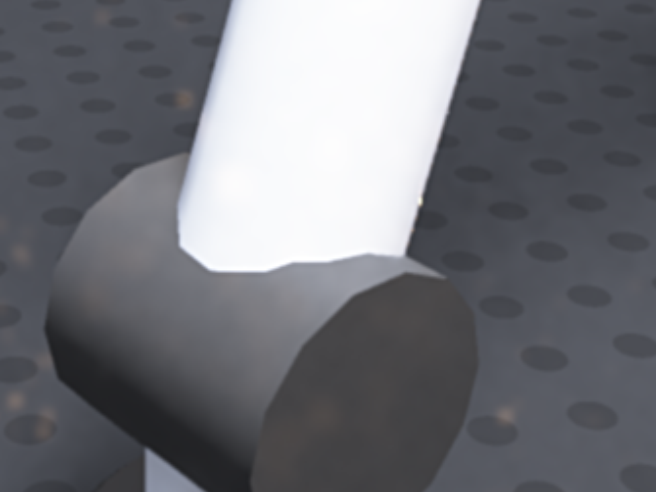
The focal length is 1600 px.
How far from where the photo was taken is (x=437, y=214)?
2.433ft

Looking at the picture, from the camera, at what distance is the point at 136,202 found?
1.440 ft

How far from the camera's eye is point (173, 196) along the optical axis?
1.431 ft

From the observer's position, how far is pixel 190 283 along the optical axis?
413 mm

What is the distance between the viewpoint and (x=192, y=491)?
43.6 cm

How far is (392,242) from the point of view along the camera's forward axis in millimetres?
419

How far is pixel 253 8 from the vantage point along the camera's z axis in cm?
40.3

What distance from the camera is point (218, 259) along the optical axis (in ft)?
1.351
